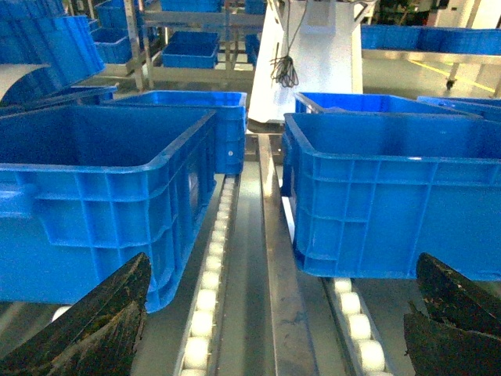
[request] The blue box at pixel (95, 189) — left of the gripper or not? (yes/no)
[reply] yes
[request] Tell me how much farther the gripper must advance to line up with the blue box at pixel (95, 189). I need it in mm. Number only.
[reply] 162
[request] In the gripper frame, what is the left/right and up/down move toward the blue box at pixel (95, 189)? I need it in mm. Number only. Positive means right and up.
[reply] -148, -64
